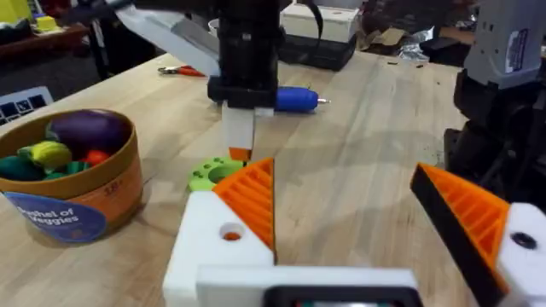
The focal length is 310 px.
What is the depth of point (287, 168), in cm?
46.0
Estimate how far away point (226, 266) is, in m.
0.107
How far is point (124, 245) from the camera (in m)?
0.338
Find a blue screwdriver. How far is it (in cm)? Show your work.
Pixel: (293, 99)
Opposite edges: (302, 88), (302, 112)
Span in the image = 112 - 88 = 24 px
Physical span ≈ 4.4 cm
Depth = focal length × physical span / span in the image = 310 × 4.4 / 24 = 56.8 cm
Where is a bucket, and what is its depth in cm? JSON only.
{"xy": [94, 205], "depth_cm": 30.8}
